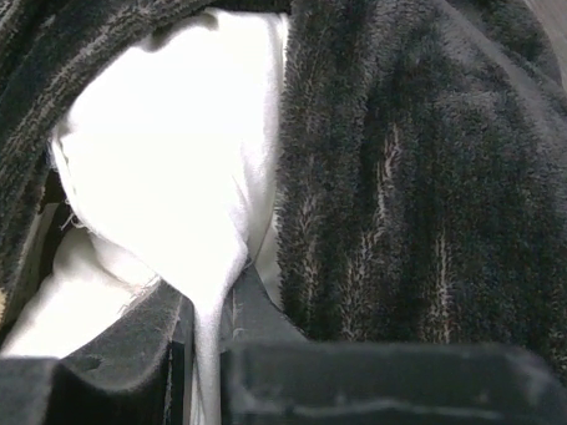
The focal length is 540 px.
<question>Which is the closer of the two, point column 423, row 355 or point column 42, row 128?</question>
<answer>Point column 423, row 355</answer>
<question>Please estimate how far point column 185, row 97 lies from the pillowcase @ column 185, row 141. [millimeters]</question>
<answer>14 mm</answer>
<question>Is the pillowcase @ column 185, row 141 nearer than 210 mm to the camera or not? Yes or no?</question>
<answer>Yes</answer>
<question>Checking: how far is point column 477, row 97 from my camera right now? [millimeters]</question>
<answer>166 mm</answer>
<question>Give the 3D distance separating point column 423, row 355 and point column 309, row 133. [millimeters]</question>
<answer>121 mm</answer>
<question>What's the distance from my viewpoint to point column 185, row 97? [millimeters]</question>
<answer>148 mm</answer>
<question>How much distance lies between point column 477, row 97 and point column 42, row 128, point to point? [millimeters]</question>
<answer>127 mm</answer>
